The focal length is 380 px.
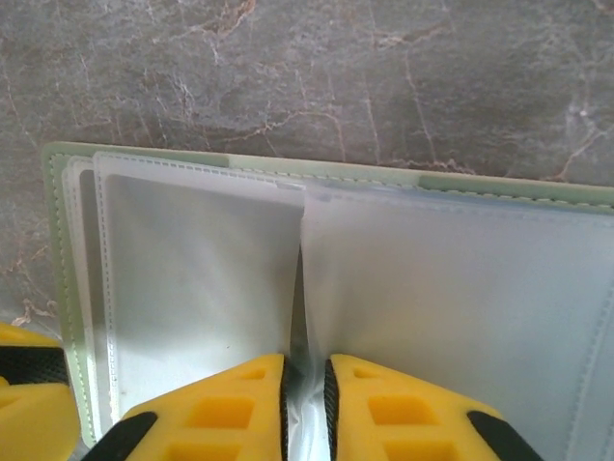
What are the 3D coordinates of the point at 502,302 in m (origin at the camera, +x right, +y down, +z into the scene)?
(0.040, 0.015, 0.076)

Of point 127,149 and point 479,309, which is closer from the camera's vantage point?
point 479,309

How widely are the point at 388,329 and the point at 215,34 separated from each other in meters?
0.08

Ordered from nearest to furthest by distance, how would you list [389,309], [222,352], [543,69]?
[543,69]
[389,309]
[222,352]

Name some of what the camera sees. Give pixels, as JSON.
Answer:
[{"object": "clear sleeve", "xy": [307, 405]}]

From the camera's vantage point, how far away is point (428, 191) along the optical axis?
7.6 cm

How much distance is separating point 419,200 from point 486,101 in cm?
2.2

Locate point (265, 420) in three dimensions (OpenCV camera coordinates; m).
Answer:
(-0.007, 0.031, 0.061)

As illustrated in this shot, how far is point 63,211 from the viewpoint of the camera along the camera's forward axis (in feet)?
0.38

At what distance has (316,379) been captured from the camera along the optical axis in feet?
0.32

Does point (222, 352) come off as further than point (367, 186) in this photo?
Yes

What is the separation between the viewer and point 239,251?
0.10m

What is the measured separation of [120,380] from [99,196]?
61 millimetres

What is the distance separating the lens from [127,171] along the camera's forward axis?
102 millimetres

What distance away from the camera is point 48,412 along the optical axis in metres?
0.08

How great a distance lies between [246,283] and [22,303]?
0.310 ft

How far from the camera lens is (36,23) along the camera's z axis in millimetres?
101

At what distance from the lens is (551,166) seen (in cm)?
6.8
